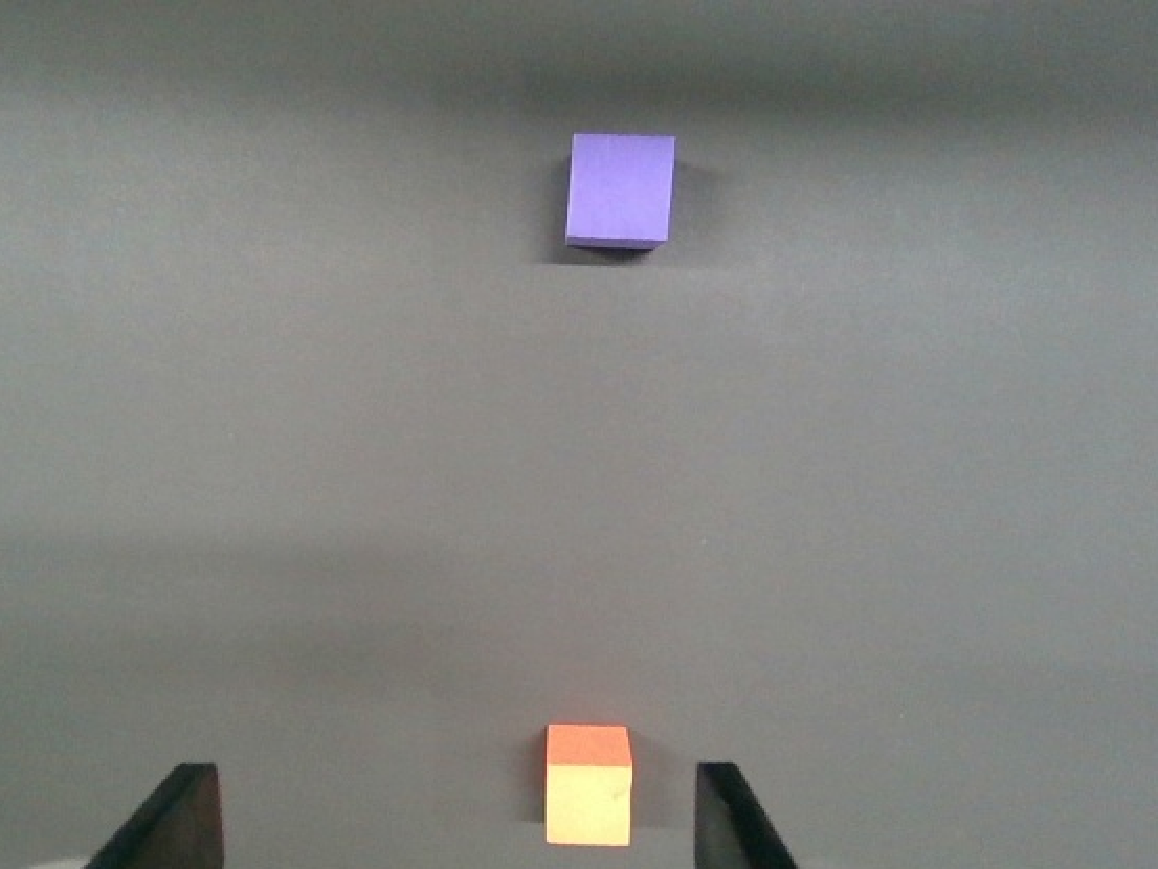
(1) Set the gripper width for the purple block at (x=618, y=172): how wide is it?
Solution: ~2.4 in
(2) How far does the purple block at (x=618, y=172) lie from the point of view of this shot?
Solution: ~19.2 in
